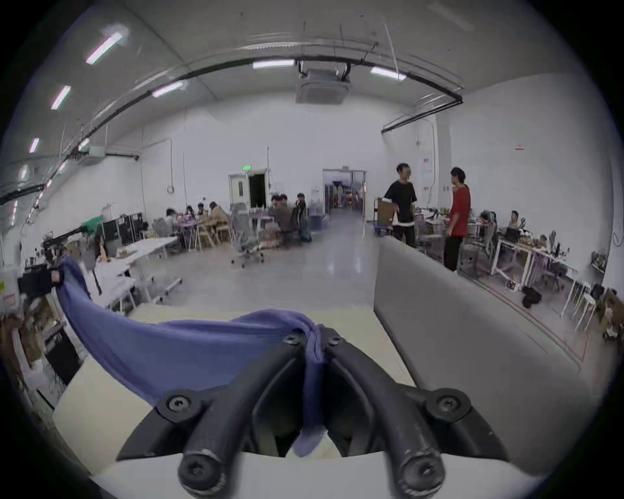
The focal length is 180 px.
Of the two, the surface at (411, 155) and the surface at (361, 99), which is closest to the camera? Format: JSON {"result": "surface at (361, 99)"}
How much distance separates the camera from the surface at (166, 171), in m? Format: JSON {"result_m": 5.45}
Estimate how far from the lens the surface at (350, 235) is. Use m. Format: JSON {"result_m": 5.33}
